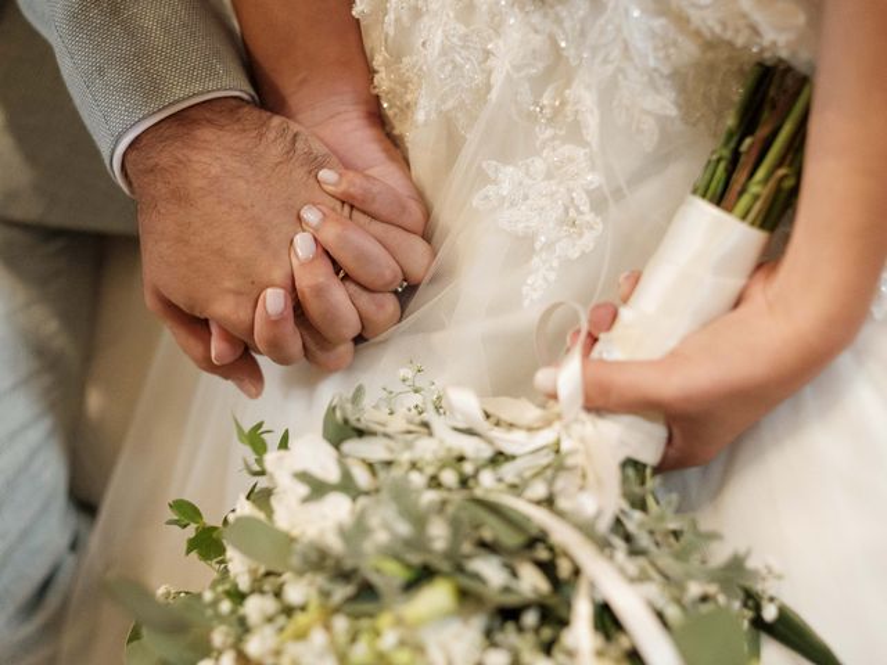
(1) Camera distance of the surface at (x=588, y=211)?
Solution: Roughly 69.8 centimetres from the viewpoint.
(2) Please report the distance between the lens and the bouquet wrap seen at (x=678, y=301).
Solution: I'd say 63.1 centimetres.
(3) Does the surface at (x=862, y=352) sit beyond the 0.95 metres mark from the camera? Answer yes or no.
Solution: No
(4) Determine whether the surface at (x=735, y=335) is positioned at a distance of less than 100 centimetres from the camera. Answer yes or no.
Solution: Yes
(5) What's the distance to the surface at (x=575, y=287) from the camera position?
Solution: I'd estimate 71.6 centimetres.
